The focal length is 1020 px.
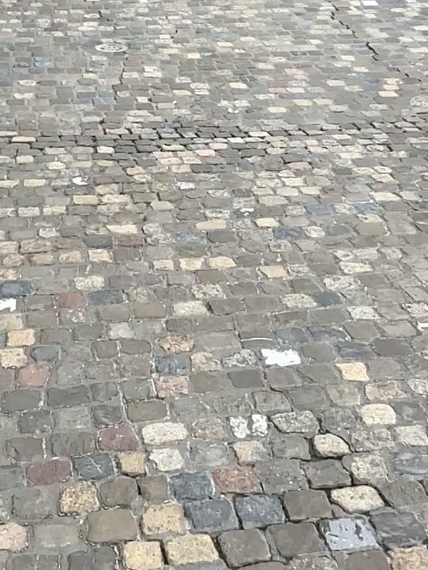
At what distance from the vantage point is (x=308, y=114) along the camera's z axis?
4843 mm

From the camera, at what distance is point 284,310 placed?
3.05 metres

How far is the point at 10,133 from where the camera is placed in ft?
14.5

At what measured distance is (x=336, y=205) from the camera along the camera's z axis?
149 inches

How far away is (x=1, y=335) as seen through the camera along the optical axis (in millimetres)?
2873

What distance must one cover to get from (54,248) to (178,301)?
0.55 metres

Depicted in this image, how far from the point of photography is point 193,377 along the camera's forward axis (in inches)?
107

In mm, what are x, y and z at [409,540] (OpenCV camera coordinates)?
(394, 515, 2136)

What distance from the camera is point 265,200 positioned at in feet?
12.5

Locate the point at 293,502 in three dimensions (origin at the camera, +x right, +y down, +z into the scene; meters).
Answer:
(0.17, 0.46, 2.25)

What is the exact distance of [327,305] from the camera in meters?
3.08

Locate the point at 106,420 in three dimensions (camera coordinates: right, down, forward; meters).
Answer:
(-0.26, 0.33, 2.51)

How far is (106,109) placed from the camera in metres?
4.78
